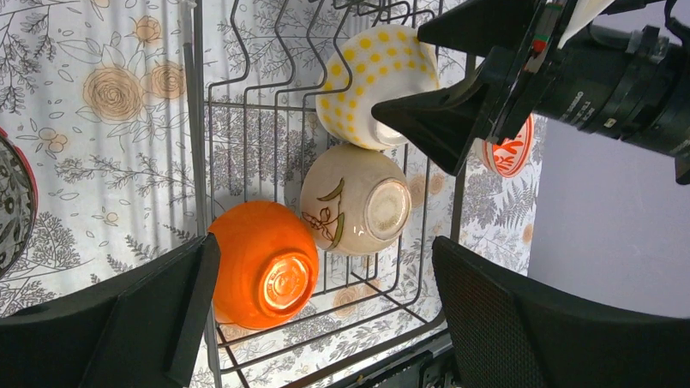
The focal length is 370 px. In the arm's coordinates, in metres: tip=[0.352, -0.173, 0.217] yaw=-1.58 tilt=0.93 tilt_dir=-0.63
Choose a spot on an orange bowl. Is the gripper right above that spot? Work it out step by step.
Orange bowl: pixel (269, 258)
Going straight down, the gripper lands at: (175, 183)
Gap right in the image: about 0.045 m
Gap up in the image: about -0.053 m
Image right, in the arm's axes = (cos(yaw), sin(yaw)) = (cos(-1.58), sin(-1.58)) = (-0.009, -1.000)
Image up, in the arm's axes = (-sin(yaw), cos(yaw)) = (1.000, -0.009)
Move = gap right * image right + gap up * image up = 0.045 * (-0.009, -1.000) + (-0.053) * (1.000, -0.009) = (-0.053, -0.045) m
New position = tip + move = (0.352, -0.173) + (-0.053, -0.045) = (0.299, -0.218) m
Distance to move = sqrt((-0.053)^2 + (-0.045)^2) = 0.070 m
Lined up (within 0.02 m)? 0.070 >= 0.02, so no
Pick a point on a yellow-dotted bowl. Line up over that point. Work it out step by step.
Yellow-dotted bowl: pixel (391, 61)
Going straight down, the gripper lands at: (175, 183)
Gap right in the image: about 0.141 m
Gap up in the image: about 0.099 m
Image right, in the arm's axes = (cos(yaw), sin(yaw)) = (cos(-1.58), sin(-1.58)) = (-0.009, -1.000)
Image up, in the arm's axes = (-sin(yaw), cos(yaw)) = (1.000, -0.009)
Move = gap right * image right + gap up * image up = 0.141 * (-0.009, -1.000) + 0.099 * (1.000, -0.009) = (0.098, -0.142) m
New position = tip + move = (0.352, -0.173) + (0.098, -0.142) = (0.450, -0.315) m
Distance to move = sqrt(0.098^2 + (-0.142)^2) = 0.173 m
Already lined up (within 0.02 m)? 0.173 >= 0.02, so no
